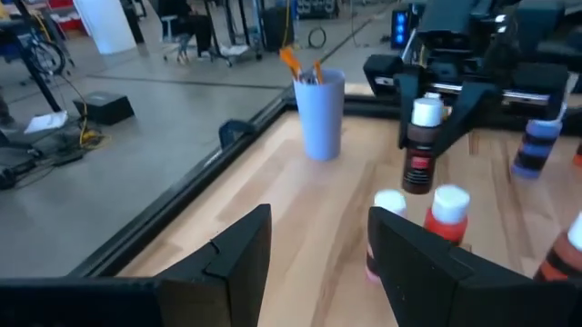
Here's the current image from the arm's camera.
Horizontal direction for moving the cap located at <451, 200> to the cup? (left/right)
left
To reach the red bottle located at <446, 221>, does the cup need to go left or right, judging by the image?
right
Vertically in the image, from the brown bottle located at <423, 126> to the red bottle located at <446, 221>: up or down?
down
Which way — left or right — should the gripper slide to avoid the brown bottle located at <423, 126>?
left
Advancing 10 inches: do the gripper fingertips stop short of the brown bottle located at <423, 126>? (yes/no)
No
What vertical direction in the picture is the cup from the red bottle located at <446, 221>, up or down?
up
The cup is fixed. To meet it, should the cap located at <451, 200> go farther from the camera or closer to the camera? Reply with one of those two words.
farther
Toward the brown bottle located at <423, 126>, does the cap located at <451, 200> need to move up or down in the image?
up
